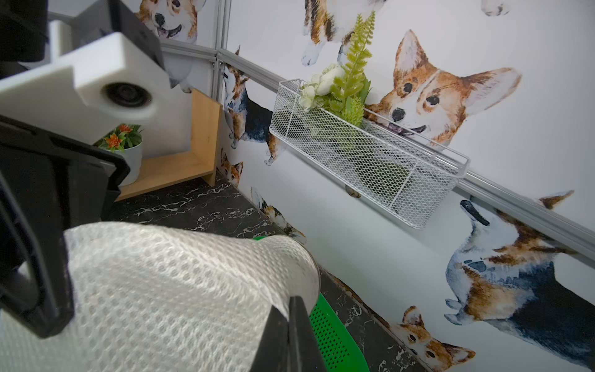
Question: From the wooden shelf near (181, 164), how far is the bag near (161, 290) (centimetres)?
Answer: around 73.1 centimeters

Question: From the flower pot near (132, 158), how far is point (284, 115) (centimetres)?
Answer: around 42.5 centimeters

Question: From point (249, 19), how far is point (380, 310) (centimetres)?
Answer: around 89.7 centimeters

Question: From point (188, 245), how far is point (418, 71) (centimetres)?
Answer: around 50.0 centimeters

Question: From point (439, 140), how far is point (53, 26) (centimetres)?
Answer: around 53.4 centimeters

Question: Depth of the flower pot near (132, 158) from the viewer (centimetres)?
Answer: around 55.7 centimeters

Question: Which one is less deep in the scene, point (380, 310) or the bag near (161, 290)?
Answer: the bag near (161, 290)

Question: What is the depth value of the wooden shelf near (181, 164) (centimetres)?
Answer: around 74.1 centimeters

